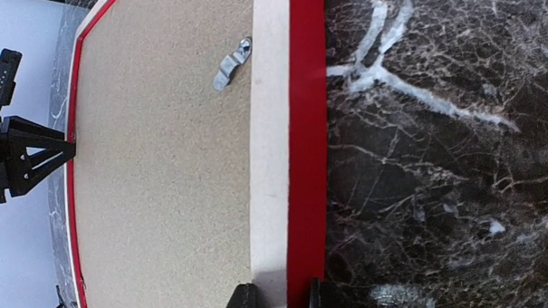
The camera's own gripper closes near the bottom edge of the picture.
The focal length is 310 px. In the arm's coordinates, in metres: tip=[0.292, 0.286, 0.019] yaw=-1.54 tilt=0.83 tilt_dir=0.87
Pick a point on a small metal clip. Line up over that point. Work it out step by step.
Small metal clip: at (234, 61)
Going straight down, the gripper lands at: (282, 296)
Gap right in the picture ≈ -0.027 m
Gap up in the picture ≈ 0.085 m
Picture right, in the arm's axes = (cos(yaw), sin(yaw)) = (cos(-1.54), sin(-1.54)) = (0.031, -1.000)
Picture up, in the arm's axes = (-sin(yaw), cos(yaw)) = (1.000, 0.031)
Move = gap right · picture right + gap up · picture up = -0.027 · (0.031, -1.000) + 0.085 · (1.000, 0.031) = (0.084, 0.030) m
New position = tip + move = (0.292, 0.286) + (0.084, 0.030) = (0.376, 0.316) m
Length of the move = √(0.084² + 0.030²) = 0.089 m
Lined up already (within 0.02 m)? 0.089 ≥ 0.02, so no
